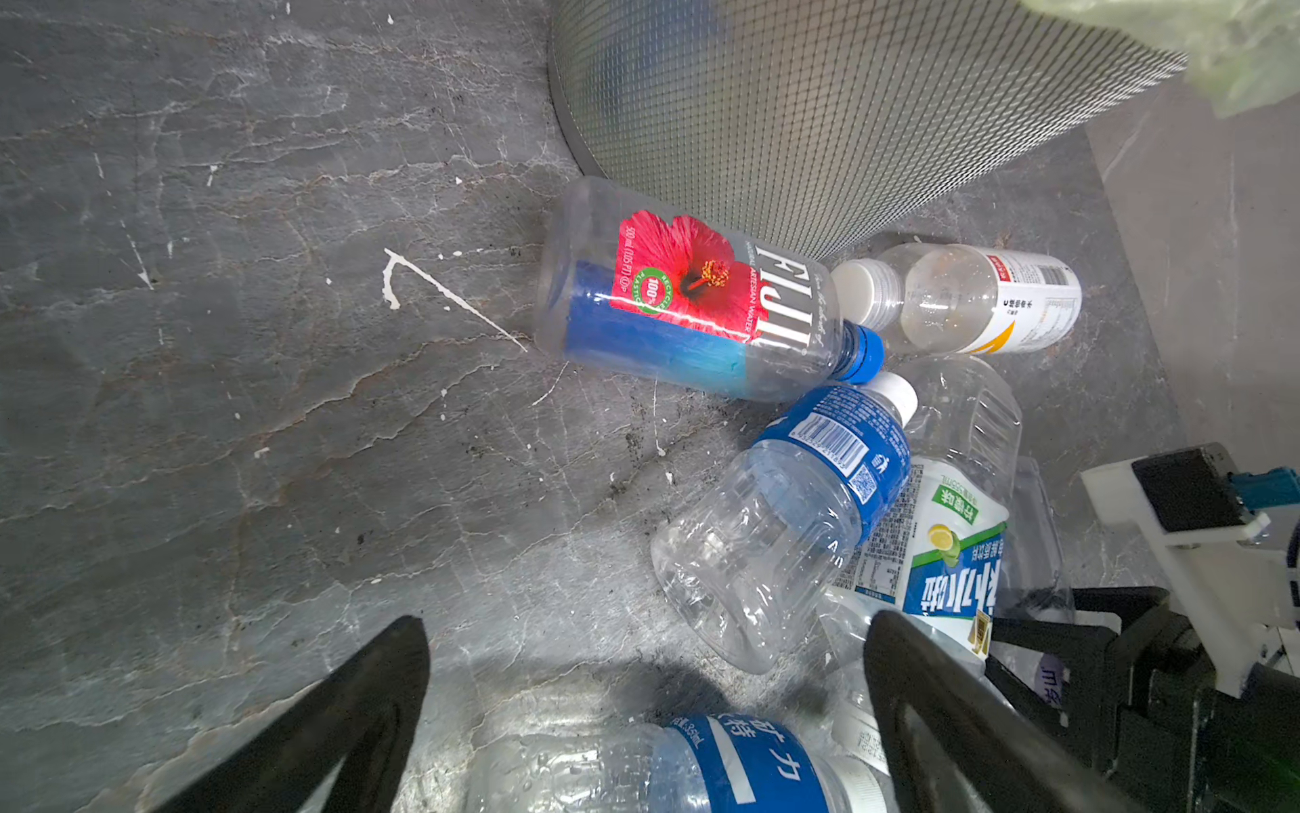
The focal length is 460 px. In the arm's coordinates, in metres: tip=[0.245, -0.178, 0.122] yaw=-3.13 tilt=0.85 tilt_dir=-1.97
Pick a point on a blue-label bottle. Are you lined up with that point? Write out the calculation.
Blue-label bottle: at (780, 522)
Going straight down, the gripper lands at: (539, 591)
Offset right in the image ≈ 0.084 m
Offset up in the image ≈ 0.026 m
Image right, in the arm's axes = (cos(yaw), sin(yaw)) = (cos(-3.13), sin(-3.13)) = (-1.000, -0.012)
Image up, in the arm's axes = (-sin(yaw), cos(yaw)) = (0.012, -1.000)
Move = offset right * image right + offset up * image up = 0.084 * (-1.000, -0.012) + 0.026 * (0.012, -1.000) = (-0.084, -0.027) m
New position = tip + move = (0.245, -0.178) + (-0.084, -0.027) = (0.161, -0.205) m
Distance to move = sqrt((-0.084)^2 + (-0.027)^2) = 0.088 m
Lined up (within 0.02 m)? 0.088 >= 0.02, so no
